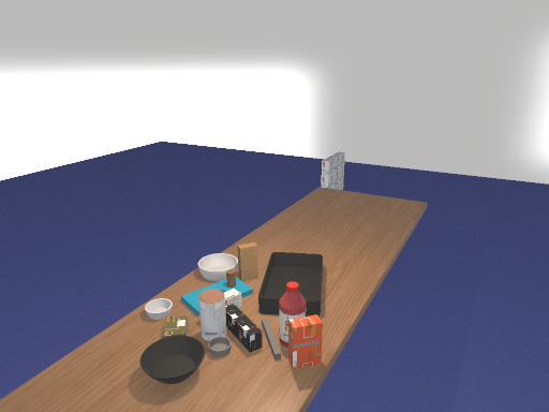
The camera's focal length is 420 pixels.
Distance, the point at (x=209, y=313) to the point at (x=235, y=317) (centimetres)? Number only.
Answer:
8
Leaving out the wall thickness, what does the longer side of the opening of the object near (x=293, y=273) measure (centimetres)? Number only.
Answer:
29
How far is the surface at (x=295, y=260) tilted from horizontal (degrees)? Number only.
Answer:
88
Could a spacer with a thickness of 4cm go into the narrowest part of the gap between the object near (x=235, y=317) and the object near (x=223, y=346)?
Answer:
no
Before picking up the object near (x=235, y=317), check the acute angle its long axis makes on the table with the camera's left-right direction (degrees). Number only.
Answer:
57
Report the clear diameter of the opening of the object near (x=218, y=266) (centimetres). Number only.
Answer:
12
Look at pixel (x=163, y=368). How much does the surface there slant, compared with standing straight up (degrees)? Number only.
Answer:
90
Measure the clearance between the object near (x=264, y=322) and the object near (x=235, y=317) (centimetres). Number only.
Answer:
2
